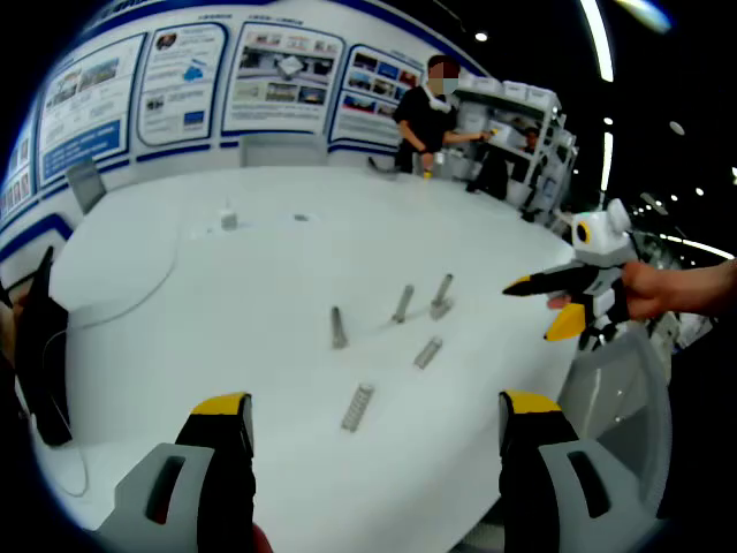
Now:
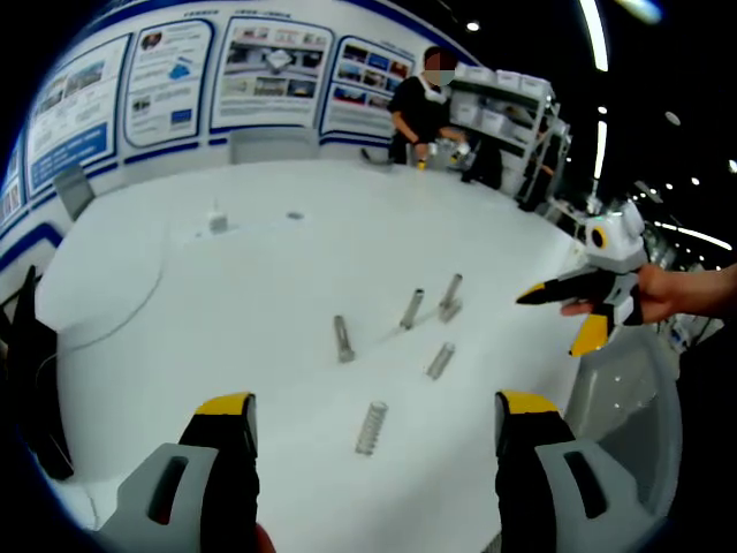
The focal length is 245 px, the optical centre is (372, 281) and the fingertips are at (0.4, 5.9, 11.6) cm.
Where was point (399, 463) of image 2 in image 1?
[384, 447]
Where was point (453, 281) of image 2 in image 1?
[444, 281]
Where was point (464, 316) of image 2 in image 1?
[455, 314]
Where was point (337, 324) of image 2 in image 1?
[334, 315]
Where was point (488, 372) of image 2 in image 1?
[477, 367]
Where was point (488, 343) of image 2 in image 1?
[477, 339]
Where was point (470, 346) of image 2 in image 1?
[459, 341]
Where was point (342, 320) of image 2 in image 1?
[338, 312]
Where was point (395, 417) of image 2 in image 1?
[382, 401]
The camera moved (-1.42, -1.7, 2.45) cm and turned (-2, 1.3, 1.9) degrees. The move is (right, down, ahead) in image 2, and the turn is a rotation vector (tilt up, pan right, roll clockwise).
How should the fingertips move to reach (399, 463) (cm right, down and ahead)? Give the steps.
Match in image 1: (384, 447)
Lens distortion: too large to triangulate
Depth: about 16.8 cm
Right of the camera: about 2.3 cm
Down from the camera: about 15.7 cm
From the fingertips = (right, down, depth) - fingertips = (2.3, 15.7, 16.8) - (0.4, 5.9, 11.6) = (1.9, 9.8, 5.2) cm
Would closing now pinch that exact spot? no
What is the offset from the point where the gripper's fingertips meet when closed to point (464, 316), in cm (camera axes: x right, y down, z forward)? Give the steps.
Match in image 1: (455, 314)
Lens distortion: too large to triangulate
Depth: about 34.7 cm
Right of the camera: about 13.8 cm
Down from the camera: about 5.2 cm
From the fingertips = (right, down, depth) - fingertips = (13.8, 5.2, 34.7) - (0.4, 5.9, 11.6) = (13.4, -0.7, 23.1) cm
Would closing now pinch that exact spot? no
